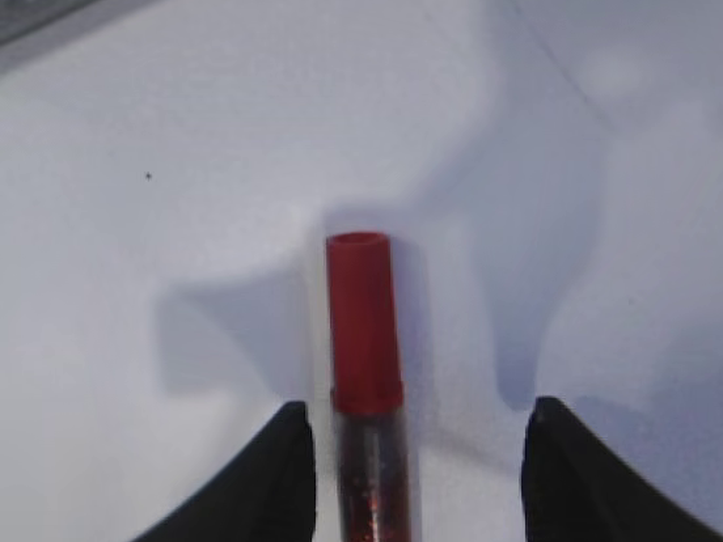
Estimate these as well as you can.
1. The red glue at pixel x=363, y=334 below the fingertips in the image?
No.
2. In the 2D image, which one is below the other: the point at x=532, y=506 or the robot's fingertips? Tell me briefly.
In the 2D image, the point at x=532, y=506 is below the robot's fingertips.
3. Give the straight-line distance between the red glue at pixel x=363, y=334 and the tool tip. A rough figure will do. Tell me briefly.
About 19 millimeters straight-line.
